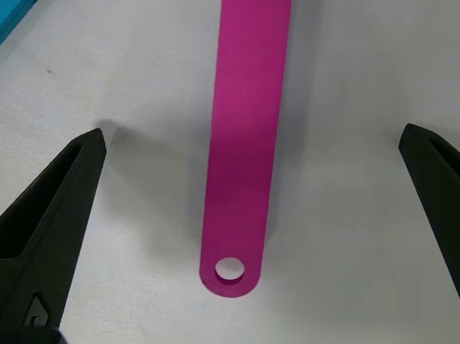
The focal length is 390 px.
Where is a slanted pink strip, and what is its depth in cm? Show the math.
Location: (250, 116)
Opposite edges: (212, 111), (278, 118)
Apparent span = √((278 − 212)² + (118 − 111)²) = 66 px
Real span ≈ 2.0 cm
Depth = focal length × real span / apparent span = 390 × 2.0 / 66 = 11.8 cm
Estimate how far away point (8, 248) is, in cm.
8.3
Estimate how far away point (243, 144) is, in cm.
11.6
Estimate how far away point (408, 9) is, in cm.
12.5
